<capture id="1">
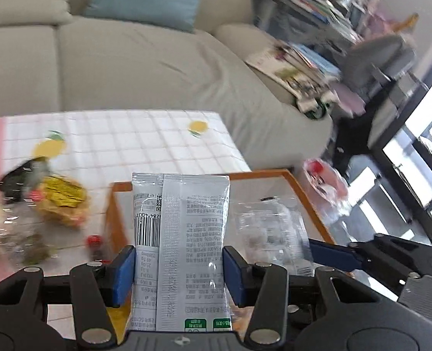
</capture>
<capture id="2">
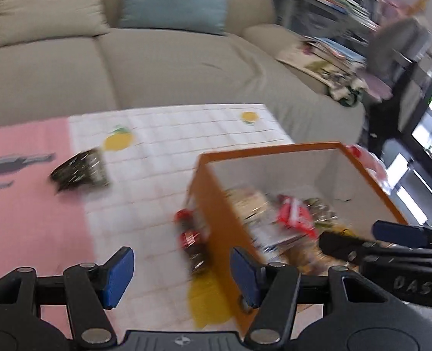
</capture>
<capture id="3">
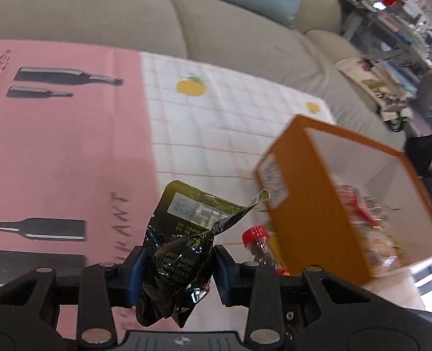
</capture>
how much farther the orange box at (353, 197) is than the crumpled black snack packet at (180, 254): 11 in
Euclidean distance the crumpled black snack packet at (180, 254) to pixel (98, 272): 2 in
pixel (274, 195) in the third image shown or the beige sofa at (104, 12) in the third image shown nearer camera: pixel (274, 195) in the third image shown
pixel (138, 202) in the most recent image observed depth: 12 in
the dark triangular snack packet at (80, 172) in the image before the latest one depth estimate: 16 in
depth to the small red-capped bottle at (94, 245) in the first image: 14 in
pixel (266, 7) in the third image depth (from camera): 40 in
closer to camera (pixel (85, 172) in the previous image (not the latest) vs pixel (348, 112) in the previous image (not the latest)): pixel (85, 172) in the previous image (not the latest)
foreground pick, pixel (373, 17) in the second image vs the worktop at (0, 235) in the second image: the worktop at (0, 235) in the second image
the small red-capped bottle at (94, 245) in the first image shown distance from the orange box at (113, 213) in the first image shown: 3 in
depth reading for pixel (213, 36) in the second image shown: 43 in
